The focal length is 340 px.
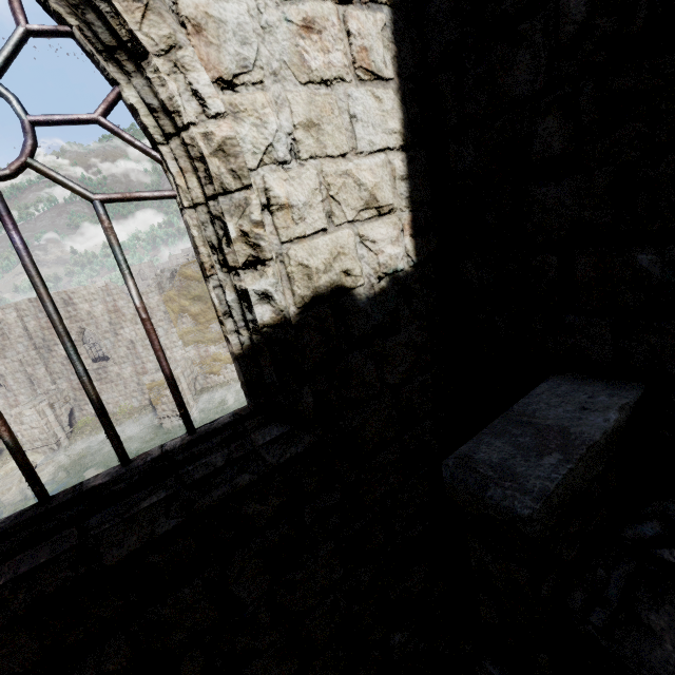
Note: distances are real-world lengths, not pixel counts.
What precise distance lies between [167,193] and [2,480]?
3003 centimetres

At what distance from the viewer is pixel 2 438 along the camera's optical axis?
1.57 m

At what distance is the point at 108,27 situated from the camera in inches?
60.5

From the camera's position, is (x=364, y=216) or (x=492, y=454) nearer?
(x=492, y=454)

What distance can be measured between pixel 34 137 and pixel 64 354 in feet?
99.9

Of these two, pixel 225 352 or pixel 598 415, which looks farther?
pixel 225 352

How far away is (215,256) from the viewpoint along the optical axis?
190 cm

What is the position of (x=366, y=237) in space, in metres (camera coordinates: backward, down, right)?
(-2.32, -0.68, 0.20)

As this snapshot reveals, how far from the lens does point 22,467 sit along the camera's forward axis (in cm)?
162

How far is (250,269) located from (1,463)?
3375 cm

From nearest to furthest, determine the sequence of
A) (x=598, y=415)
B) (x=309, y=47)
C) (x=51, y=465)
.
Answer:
(x=598, y=415)
(x=309, y=47)
(x=51, y=465)

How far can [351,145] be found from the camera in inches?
85.6

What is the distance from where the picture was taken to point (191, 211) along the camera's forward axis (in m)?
1.86

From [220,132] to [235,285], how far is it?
0.77 metres

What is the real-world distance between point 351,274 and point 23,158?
5.67ft

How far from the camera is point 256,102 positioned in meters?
1.83

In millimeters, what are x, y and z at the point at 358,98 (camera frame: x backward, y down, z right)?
(-2160, -1529, 132)

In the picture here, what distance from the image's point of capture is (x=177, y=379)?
915 inches

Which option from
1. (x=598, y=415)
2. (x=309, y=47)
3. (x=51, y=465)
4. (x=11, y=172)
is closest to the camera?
(x=11, y=172)

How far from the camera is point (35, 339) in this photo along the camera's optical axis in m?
24.8

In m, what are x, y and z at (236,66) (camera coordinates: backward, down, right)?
(-1.75, -1.41, -0.52)

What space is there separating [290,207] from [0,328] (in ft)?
108

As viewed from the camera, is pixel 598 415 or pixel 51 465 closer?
pixel 598 415
